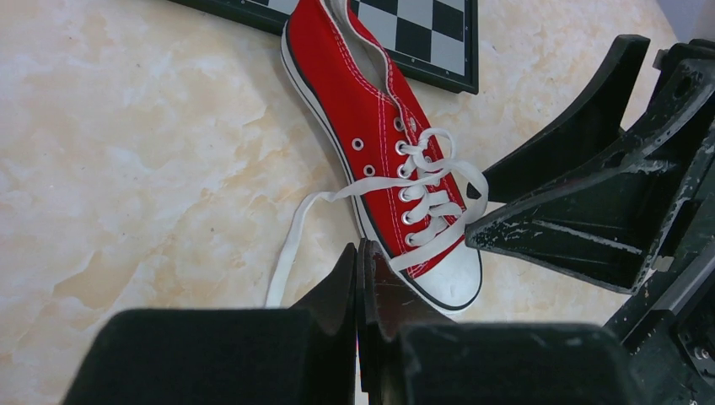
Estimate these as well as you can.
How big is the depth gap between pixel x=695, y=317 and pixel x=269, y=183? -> ~13.5 cm
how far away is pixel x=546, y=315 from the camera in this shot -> ~33.6 cm
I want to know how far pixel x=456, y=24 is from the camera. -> ~34.5 cm
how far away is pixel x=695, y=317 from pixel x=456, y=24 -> ~41.1 cm
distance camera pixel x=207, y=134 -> ~25.5 cm
